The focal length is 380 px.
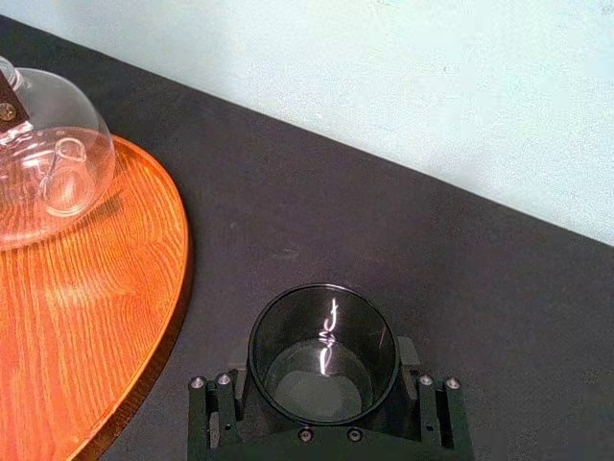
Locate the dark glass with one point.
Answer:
(322,376)

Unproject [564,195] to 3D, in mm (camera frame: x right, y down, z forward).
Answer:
(192, -31, 281)

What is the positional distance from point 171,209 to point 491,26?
25.3cm

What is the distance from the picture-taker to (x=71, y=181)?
0.24m

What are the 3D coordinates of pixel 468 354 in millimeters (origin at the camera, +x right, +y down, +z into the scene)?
(94, 70, 221)

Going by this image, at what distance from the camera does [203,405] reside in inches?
5.70

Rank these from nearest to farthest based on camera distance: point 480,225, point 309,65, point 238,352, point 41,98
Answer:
point 238,352
point 41,98
point 480,225
point 309,65

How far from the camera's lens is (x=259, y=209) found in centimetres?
29.4

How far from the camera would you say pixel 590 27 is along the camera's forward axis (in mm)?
212

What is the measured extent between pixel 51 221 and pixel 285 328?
178 millimetres

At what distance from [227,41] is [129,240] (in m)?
0.21

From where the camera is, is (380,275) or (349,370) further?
(380,275)

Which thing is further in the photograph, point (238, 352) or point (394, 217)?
point (394, 217)

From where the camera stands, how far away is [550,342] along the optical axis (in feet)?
0.74

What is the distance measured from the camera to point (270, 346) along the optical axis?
7.47 inches

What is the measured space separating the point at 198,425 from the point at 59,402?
110 millimetres

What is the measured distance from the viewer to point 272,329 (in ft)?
0.62

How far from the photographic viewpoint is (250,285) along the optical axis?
0.25 metres
